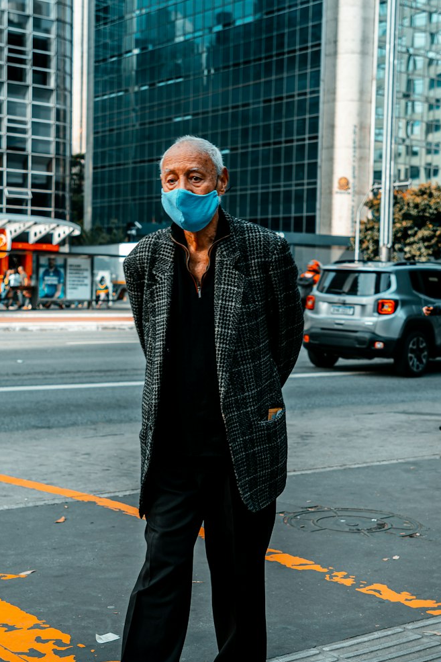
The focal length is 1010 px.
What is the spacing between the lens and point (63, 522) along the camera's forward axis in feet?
18.5

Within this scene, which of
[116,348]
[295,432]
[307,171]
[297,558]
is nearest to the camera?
[297,558]

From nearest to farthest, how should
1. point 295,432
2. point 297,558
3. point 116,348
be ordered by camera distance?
point 297,558 < point 295,432 < point 116,348

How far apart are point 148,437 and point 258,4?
7699cm

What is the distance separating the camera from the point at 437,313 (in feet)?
50.5

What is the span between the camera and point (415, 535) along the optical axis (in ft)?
18.4

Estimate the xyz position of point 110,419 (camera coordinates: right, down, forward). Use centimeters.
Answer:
(-112, 90, 1020)

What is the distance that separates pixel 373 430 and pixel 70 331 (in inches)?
666

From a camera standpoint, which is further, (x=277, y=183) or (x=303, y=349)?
(x=277, y=183)

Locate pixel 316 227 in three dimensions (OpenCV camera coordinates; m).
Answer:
(6.70, -7.20, 70.64)

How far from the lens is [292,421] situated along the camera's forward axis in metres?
10.3

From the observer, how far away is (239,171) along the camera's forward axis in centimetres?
7711

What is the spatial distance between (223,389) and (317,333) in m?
12.5

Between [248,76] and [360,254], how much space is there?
75.4 feet

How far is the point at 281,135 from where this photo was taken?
2932 inches

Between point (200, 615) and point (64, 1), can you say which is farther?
point (64, 1)

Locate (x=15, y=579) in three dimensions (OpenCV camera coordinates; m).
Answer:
(-0.94, 1.15, 4.60)

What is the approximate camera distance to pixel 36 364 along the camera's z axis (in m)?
15.8

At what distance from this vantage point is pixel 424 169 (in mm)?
73080

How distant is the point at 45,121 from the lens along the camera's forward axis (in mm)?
53767

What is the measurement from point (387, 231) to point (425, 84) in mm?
45313

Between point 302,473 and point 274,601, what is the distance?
2955mm

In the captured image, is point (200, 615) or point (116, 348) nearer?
point (200, 615)
